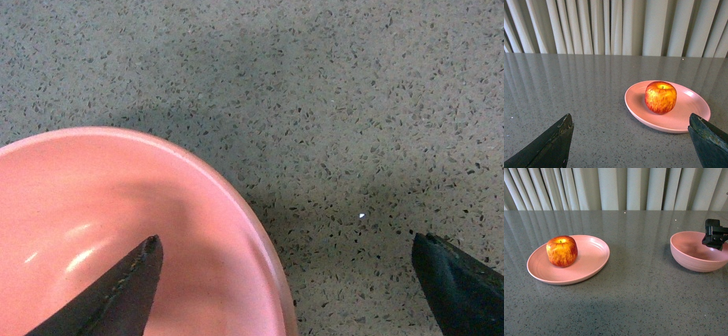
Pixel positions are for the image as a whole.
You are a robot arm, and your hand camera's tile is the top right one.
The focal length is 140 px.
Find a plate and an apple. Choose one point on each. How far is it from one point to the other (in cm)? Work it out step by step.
Plate: pixel (689, 105), depth ≈ 35.4 cm
Apple: pixel (661, 97), depth ≈ 29.0 cm
Difference in the image plane ≈ 9.8 cm
Depth difference = 35.4 − 29.0 = 6.4 cm
Distance = √(difference in the image plane² + depth difference²) = √(9.8² + 6.4²) = 11.7 cm
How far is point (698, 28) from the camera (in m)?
0.65
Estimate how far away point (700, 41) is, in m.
0.68
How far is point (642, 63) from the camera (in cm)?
63.7
